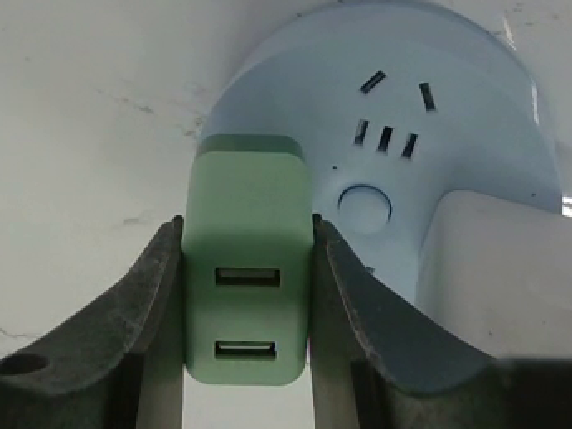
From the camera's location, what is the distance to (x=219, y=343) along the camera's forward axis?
0.444 feet

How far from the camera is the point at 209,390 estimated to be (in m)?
0.29

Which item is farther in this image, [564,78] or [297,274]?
[564,78]

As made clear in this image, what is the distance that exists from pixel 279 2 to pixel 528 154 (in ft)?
0.26

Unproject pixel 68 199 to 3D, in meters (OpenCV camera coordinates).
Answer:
(-0.083, -0.006, 0.244)

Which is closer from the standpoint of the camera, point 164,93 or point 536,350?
point 536,350

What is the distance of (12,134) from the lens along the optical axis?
23.2 centimetres

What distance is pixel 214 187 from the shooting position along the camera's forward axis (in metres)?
0.14

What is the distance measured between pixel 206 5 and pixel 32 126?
0.09m

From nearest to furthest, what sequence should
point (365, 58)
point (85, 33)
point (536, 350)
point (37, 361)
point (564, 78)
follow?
point (37, 361)
point (536, 350)
point (365, 58)
point (564, 78)
point (85, 33)

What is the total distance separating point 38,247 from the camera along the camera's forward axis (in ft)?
0.86

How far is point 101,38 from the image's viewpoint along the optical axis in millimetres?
200

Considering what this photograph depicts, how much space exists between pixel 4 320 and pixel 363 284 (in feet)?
0.79

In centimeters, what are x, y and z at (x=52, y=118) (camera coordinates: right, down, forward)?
(-8.3, -3.4, 22.3)

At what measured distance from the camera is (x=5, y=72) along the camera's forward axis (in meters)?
0.22

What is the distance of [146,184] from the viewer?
231mm

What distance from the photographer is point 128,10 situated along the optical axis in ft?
0.63

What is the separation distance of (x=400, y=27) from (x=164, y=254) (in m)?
0.08

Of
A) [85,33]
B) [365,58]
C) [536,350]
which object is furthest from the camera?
[85,33]

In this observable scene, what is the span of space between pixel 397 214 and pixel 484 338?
0.05 m

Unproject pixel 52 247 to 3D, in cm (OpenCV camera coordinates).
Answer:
(-9.5, 1.3, 26.2)

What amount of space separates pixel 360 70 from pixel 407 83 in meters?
0.01
